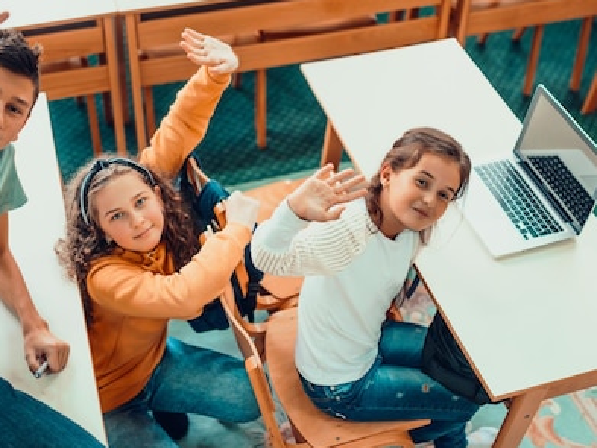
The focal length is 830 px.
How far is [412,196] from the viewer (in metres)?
1.65

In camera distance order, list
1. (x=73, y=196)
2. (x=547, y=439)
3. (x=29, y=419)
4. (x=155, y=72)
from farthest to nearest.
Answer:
(x=155, y=72), (x=547, y=439), (x=73, y=196), (x=29, y=419)

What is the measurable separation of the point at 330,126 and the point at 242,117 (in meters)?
0.82

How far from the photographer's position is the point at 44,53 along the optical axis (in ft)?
8.23

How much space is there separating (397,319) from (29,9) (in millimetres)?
1425

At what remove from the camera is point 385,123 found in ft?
7.03

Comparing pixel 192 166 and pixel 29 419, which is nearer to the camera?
pixel 29 419

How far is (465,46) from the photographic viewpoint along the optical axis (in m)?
3.49

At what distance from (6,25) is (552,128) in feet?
5.03

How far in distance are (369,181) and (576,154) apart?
0.49 metres

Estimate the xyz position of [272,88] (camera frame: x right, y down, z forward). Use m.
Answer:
(-0.10, -0.54, 3.32)

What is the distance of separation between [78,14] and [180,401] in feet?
4.08

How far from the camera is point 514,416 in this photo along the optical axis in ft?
5.67

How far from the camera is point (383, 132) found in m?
2.12

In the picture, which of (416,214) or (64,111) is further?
(64,111)

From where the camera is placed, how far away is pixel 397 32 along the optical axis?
293cm

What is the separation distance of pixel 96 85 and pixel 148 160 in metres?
0.86

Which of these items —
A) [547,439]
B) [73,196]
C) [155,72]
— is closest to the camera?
[73,196]

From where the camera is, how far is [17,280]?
63.8 inches

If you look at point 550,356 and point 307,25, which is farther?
point 307,25

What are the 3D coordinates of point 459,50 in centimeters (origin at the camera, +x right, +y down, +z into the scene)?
(45, -49, 236)

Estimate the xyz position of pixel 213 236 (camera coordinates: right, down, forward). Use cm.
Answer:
(-17, 2, 170)

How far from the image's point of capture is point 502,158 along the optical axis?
6.73 feet
